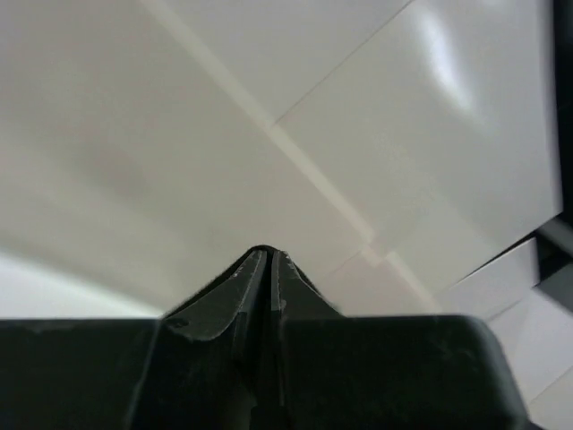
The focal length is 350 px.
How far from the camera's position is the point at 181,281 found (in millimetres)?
918

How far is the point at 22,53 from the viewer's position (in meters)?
0.505

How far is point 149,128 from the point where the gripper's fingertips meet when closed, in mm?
569

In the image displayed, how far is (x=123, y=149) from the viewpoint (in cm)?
64.1

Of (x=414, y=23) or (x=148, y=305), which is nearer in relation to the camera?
(x=414, y=23)

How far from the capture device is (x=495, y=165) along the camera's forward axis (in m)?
1.038

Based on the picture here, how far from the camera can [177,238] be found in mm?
821

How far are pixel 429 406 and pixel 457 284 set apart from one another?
1.560 metres

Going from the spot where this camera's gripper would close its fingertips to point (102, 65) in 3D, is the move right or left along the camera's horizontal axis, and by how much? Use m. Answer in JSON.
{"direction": "left", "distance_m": 0.276}

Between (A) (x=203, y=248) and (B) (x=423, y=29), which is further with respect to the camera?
(A) (x=203, y=248)

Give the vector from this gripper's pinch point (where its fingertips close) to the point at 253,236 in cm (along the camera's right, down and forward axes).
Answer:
(-6.2, 2.5, 75.1)

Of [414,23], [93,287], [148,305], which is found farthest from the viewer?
[148,305]

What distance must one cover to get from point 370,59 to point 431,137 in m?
0.298

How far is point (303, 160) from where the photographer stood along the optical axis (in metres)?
0.803

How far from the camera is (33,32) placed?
0.495m

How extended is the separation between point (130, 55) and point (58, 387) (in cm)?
63.1

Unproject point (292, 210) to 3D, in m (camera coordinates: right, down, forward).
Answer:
(0.032, -0.023, 0.889)

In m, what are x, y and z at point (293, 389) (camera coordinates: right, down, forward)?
(0.001, 0.015, 0.031)

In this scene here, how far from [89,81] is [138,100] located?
7.8cm

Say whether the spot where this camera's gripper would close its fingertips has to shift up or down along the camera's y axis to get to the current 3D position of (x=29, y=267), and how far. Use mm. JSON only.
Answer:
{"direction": "down", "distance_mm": 78}

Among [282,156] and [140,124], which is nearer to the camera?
[140,124]

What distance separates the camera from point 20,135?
1.871 feet

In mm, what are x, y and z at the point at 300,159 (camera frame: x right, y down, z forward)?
(47, -139, 797)

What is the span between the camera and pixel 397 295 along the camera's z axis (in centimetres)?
114.5

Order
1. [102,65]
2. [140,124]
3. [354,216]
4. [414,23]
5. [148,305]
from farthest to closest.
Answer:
[354,216] > [148,305] > [414,23] > [140,124] > [102,65]

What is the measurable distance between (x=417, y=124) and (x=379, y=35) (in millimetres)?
255

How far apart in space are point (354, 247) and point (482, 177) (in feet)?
1.445
